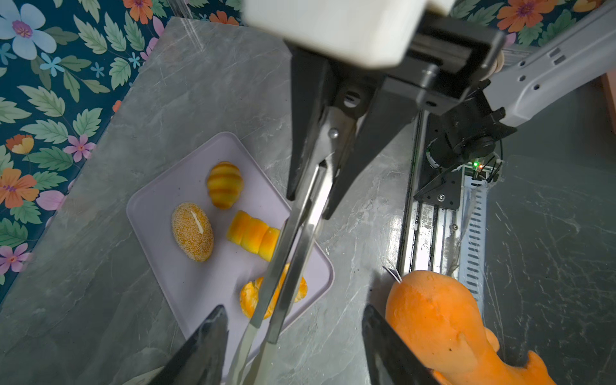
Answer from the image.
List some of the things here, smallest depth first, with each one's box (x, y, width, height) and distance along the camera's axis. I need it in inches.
1. orange plush toy: [386, 271, 169, 114], 10.7 in
2. yellow bread roll: [258, 227, 22, 35], 13.4 in
3. orange croissant: [227, 210, 53, 52], 13.5 in
4. yellow bread roll: [240, 264, 68, 55], 13.6 in
5. yellow bread roll: [241, 218, 28, 36], 13.7 in
6. yellow bread roll: [227, 210, 25, 35], 13.8 in
7. yellow bread roll: [172, 202, 42, 60], 14.9 in
8. light purple tray: [127, 132, 207, 246], 15.5 in
9. yellow bread roll: [207, 161, 37, 49], 15.9 in

